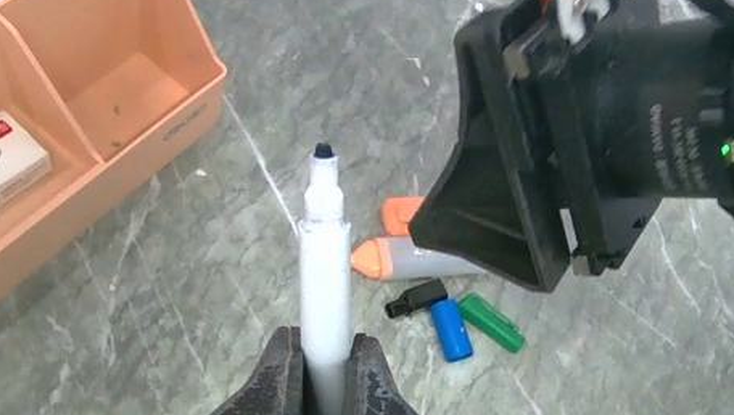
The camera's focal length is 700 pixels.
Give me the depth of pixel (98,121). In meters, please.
0.370 meters
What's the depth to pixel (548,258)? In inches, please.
9.6 inches
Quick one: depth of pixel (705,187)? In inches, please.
8.3 inches
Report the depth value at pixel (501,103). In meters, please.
0.215 meters
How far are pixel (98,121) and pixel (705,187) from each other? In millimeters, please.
294 millimeters
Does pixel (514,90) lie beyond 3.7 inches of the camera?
yes
